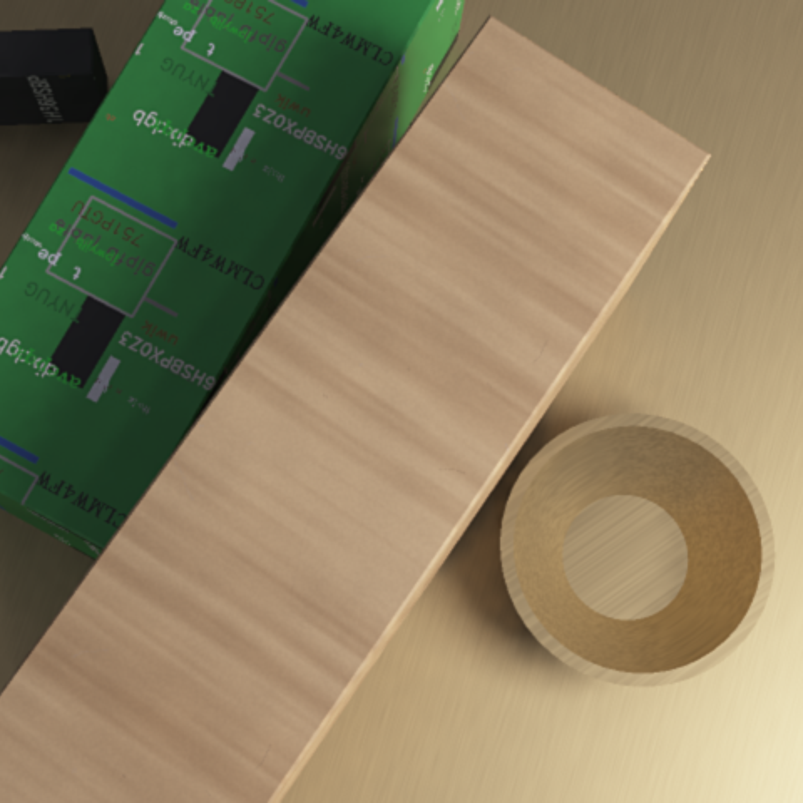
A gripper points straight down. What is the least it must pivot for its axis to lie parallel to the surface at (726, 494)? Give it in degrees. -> 38
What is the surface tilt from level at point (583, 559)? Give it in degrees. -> 0
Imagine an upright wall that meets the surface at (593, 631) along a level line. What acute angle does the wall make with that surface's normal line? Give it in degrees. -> 49
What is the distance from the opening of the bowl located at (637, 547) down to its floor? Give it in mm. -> 22
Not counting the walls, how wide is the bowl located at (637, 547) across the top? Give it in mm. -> 76
